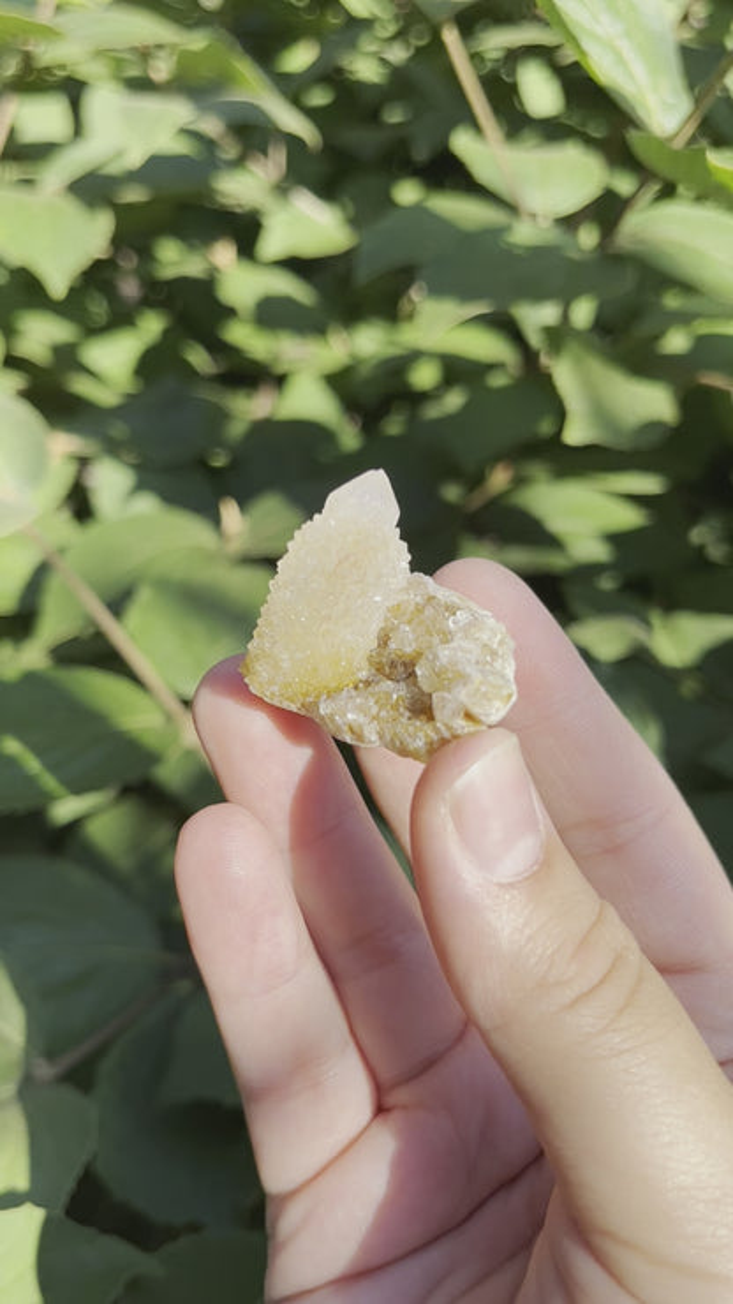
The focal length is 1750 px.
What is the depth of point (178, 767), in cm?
55.2
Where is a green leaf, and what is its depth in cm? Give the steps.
Pixel: (166, 1137)
Edge pixels: (118, 1038), (215, 1225)
Span in the image = sqrt((215 - 118)^2 + (1225 - 1038)^2) = 211 px
Actual span: about 6.5 cm
Depth = focal length * actual span / span in the image = 1750 * 6.5 / 211 = 53.9 cm
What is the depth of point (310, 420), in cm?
64.4
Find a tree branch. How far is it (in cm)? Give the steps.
Pixel: (117, 637)
Edge pixels: (29, 526), (194, 742)
Span in the image = sqrt((194 - 29)^2 + (742 - 526)^2) = 272 px
Actual span: about 8.4 cm
Depth = focal length * actual span / span in the image = 1750 * 8.4 / 272 = 54.0 cm
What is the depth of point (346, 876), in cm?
51.1
